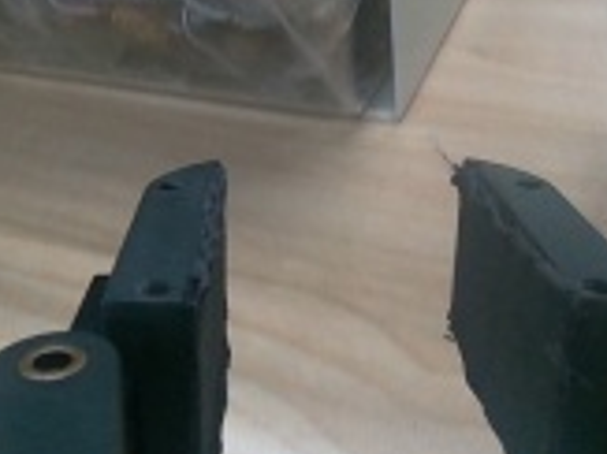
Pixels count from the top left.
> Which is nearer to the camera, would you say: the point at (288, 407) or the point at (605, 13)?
the point at (288, 407)
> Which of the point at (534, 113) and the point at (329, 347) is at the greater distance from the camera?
the point at (534, 113)
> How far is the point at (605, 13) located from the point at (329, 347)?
13.8 centimeters
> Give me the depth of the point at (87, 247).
21.4 centimeters
